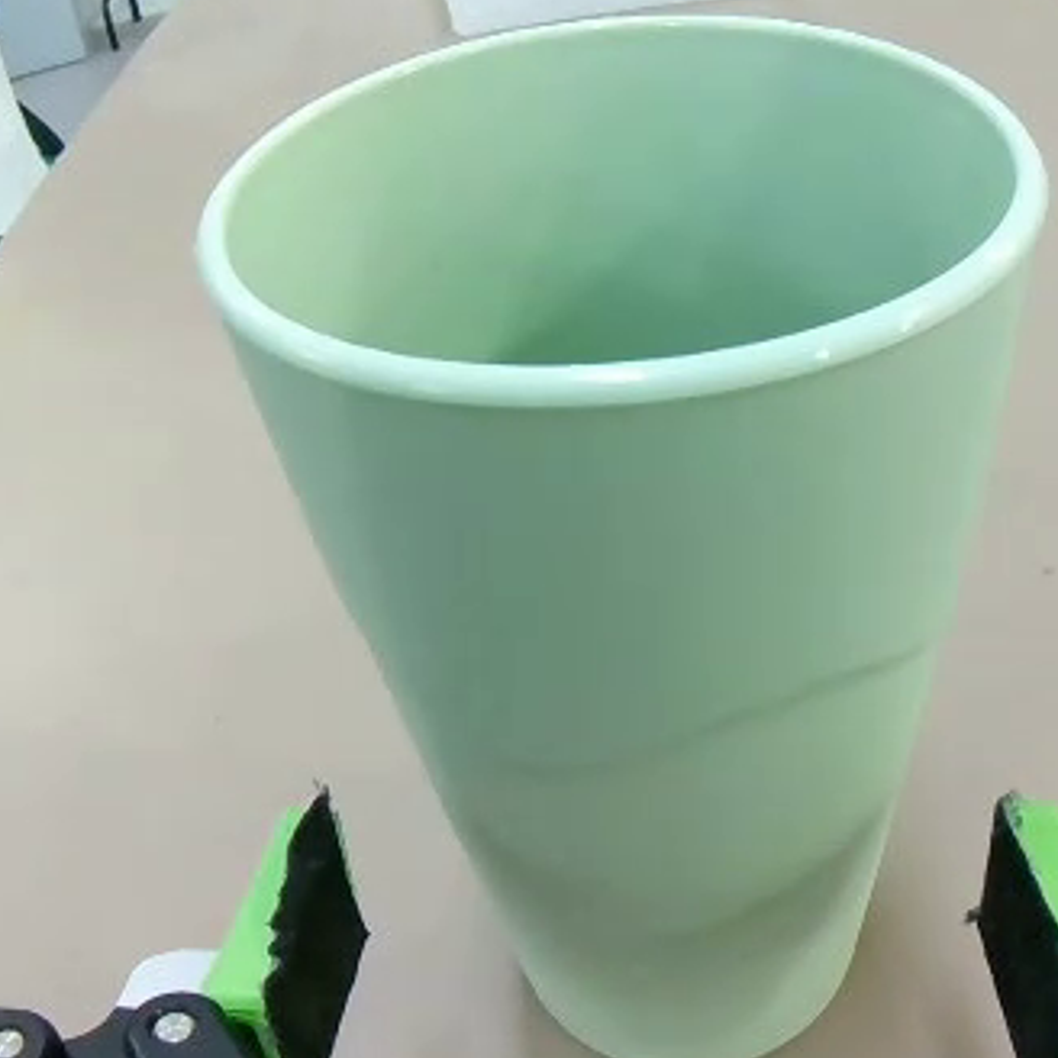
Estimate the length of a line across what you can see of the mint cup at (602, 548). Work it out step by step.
Actual size ≈ 7.0 cm
Edges: (376, 650), (1008, 366)
Size in the image = √((1008 − 376)² + (650 − 366)²) = 693 px
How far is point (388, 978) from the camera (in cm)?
21.2
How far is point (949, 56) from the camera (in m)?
0.558
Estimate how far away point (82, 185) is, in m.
0.524
